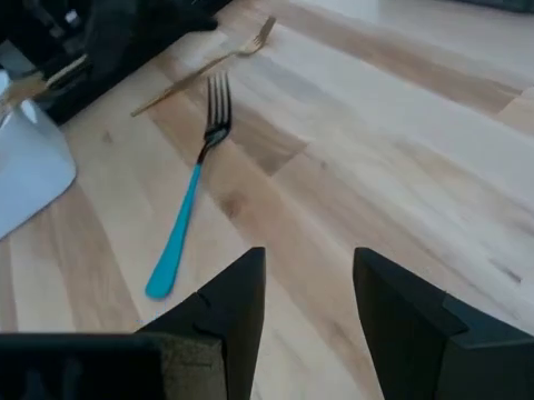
Which would a lidar pulse from the camera bounce back from later: the turquoise handle located at 161,281 or the gold fork located at 253,46?
the gold fork
From the camera's view, which of left or right makes the statement 'the turquoise handle located at 161,281 lies to the ___ of the gold fork located at 253,46' untrue?
right
Suppose the frame were flipped horizontally; would the turquoise handle located at 161,281 then be rightward of the gold fork located at 253,46?
yes
If the lens is focused on the gold fork located at 253,46, should I tell the photographer to turn the focus farther or nearer to sharpen the turquoise handle located at 161,281?
nearer
